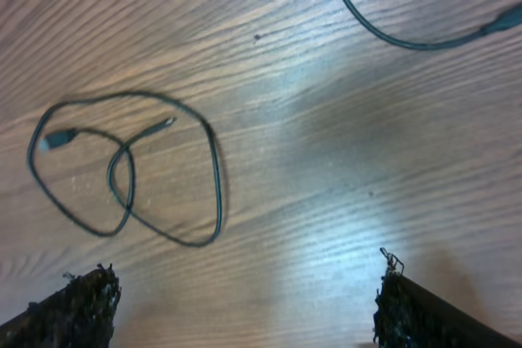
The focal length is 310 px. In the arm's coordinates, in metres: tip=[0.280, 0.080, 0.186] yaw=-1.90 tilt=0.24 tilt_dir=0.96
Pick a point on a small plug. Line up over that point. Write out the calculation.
Small plug: at (57, 138)
Spot straight below the gripper: (304, 135)
Offset right in the image: about -0.259 m
Offset up in the image: about -0.019 m
Image right, in the arm's axes = (cos(yaw), sin(yaw)) = (cos(-1.90), sin(-1.90)) = (-0.323, -0.946)
Image up, in the arm's axes = (-sin(yaw), cos(yaw)) = (0.946, -0.323)
Move = offset right * image right + offset up * image up = -0.259 * (-0.323, -0.946) + (-0.019) * (0.946, -0.323) = (0.066, 0.251) m
Target = tip + move = (0.280, 0.080) + (0.066, 0.251) = (0.346, 0.331) m
Distance to move = sqrt(0.066^2 + 0.251^2) = 0.260 m
Lined up before moving (within 0.02 m)? 0.260 >= 0.02, so no
